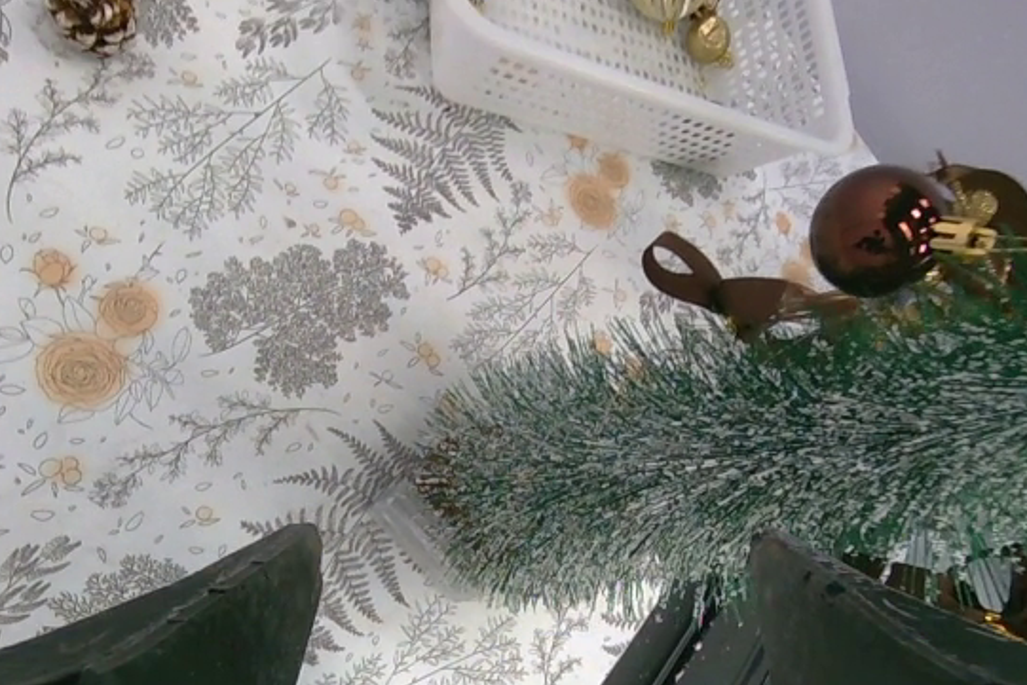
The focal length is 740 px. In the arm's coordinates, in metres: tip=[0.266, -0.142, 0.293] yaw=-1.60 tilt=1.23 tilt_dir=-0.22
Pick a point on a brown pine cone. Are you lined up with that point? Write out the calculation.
Brown pine cone: pixel (95, 16)
Going straight down, the gripper lands at: (277, 629)
Gap right in the image: about -0.135 m
Gap up in the image: about 0.301 m
Image right, in the arm's axes = (cos(yaw), sin(yaw)) = (cos(-1.60), sin(-1.60)) = (-0.029, -1.000)
Image up, in the arm's axes = (-sin(yaw), cos(yaw)) = (1.000, -0.029)
Move = gap right * image right + gap up * image up = -0.135 * (-0.029, -1.000) + 0.301 * (1.000, -0.029) = (0.305, 0.126) m
Target = tip + move = (0.266, -0.142) + (0.305, 0.126) = (0.571, -0.016) m
Length of the move = sqrt(0.305^2 + 0.126^2) = 0.330 m
Lined up (within 0.02 m)? 0.330 >= 0.02, so no
